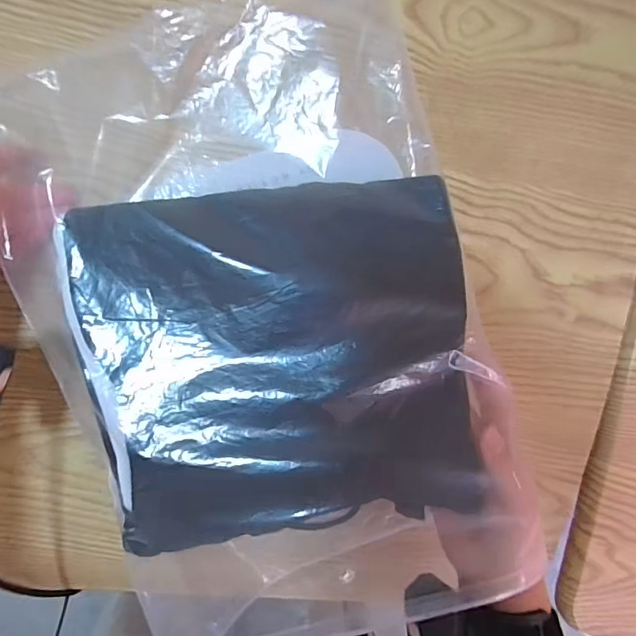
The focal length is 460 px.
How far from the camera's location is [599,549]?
15.72 inches

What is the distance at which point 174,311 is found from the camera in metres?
0.269

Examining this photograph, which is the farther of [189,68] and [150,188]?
[150,188]

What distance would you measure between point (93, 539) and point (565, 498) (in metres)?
0.391

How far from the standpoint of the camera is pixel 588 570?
40.2cm

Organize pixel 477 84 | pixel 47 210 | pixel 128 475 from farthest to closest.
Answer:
pixel 477 84
pixel 47 210
pixel 128 475

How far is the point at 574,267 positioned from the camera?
371 mm

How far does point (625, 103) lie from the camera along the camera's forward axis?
35.4 cm

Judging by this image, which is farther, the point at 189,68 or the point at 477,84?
the point at 477,84

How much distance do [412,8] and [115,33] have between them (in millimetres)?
206

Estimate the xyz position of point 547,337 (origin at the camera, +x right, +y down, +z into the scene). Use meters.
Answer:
(0.186, 0.016, 0.374)

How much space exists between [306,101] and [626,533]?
0.436 m

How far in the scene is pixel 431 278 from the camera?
0.279 metres

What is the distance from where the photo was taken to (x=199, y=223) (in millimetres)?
270

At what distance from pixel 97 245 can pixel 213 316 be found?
0.078 metres

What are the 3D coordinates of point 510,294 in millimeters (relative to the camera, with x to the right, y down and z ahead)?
(152, -19, 365)

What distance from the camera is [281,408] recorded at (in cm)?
27.6

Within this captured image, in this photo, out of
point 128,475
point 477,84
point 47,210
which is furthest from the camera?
point 477,84

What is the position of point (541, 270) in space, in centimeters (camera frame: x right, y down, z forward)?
(17.7, -3.8, 36.6)

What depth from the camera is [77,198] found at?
303 millimetres

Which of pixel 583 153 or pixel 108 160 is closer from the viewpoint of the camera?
pixel 108 160

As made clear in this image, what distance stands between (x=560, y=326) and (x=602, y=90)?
0.602 ft

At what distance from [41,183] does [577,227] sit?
15.42 inches
